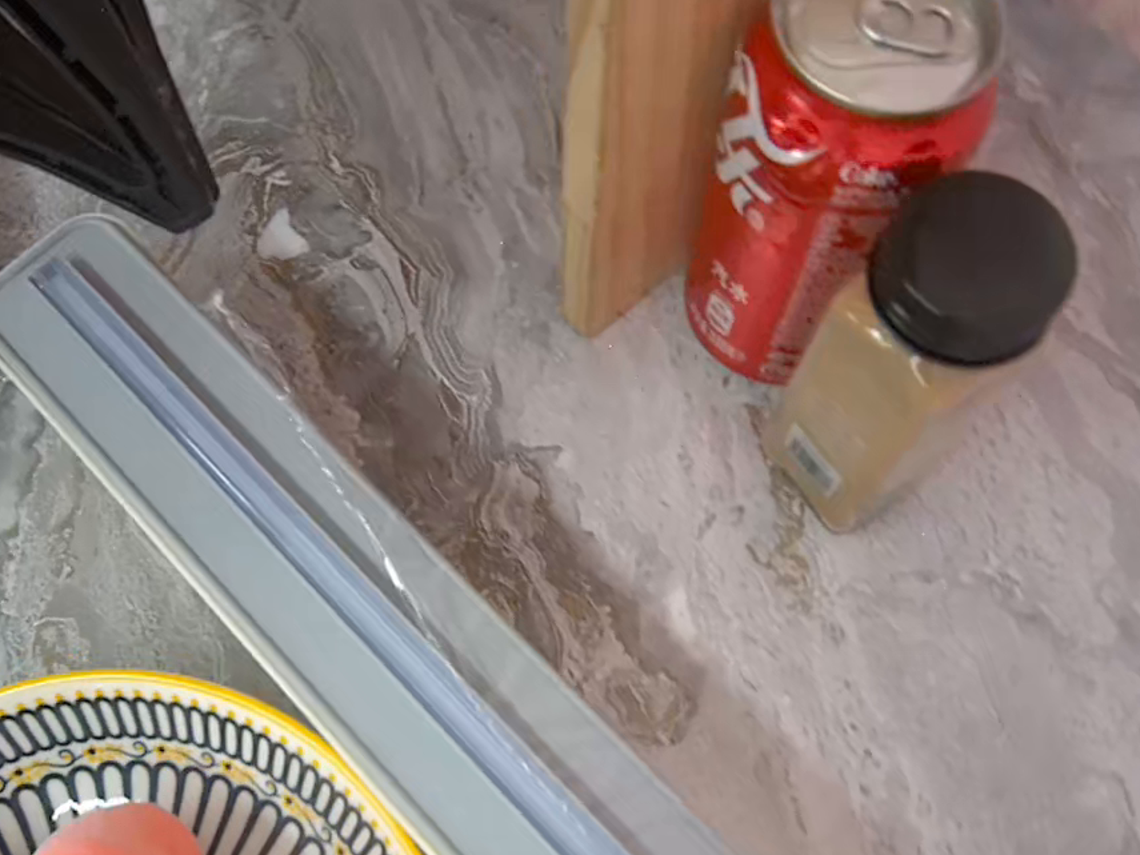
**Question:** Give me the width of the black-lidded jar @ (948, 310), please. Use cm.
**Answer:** That'd be about 4.2 centimetres.

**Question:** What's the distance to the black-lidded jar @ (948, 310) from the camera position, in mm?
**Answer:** Looks like 198 millimetres.

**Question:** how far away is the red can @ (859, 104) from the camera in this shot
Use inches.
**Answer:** Somewhere near 8.1 inches.

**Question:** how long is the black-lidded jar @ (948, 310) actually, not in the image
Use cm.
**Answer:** About 10.0 centimetres.

